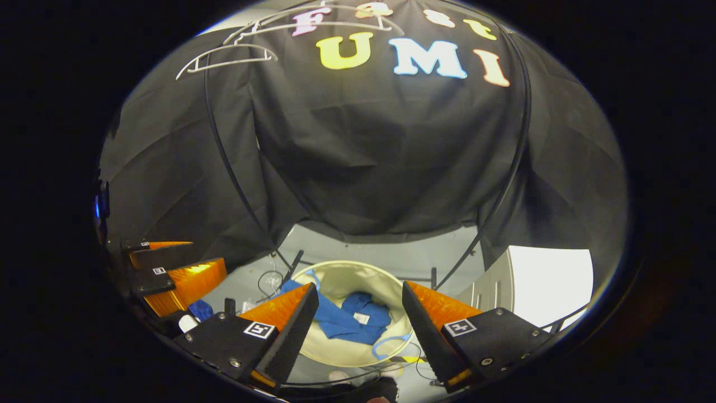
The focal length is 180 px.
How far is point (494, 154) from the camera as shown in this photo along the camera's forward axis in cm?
76.4

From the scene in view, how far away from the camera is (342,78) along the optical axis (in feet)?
2.024

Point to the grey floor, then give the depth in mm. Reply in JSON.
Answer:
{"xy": [391, 252], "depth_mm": 1158}

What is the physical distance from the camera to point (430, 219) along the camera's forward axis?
113.7cm

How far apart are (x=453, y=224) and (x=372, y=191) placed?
0.681 m

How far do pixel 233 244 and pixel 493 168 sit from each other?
5.494 ft

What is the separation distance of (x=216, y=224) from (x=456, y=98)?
1.450m

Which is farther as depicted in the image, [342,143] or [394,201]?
[394,201]

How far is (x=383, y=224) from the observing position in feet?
3.875

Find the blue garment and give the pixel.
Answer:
(347, 322)

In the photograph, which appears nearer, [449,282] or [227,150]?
[227,150]

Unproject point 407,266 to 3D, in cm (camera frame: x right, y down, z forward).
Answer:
(31.1, 44.3, 105.6)

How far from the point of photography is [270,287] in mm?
979

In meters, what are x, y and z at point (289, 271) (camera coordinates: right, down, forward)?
(-0.467, 0.502, 1.071)

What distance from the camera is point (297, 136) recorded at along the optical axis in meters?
0.827

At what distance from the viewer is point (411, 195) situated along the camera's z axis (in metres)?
1.010

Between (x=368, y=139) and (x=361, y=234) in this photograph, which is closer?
(x=368, y=139)

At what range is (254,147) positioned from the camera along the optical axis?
87.9 centimetres

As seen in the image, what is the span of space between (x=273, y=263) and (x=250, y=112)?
1.137 metres

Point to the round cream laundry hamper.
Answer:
(341, 277)

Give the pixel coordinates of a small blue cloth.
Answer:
(200, 309)
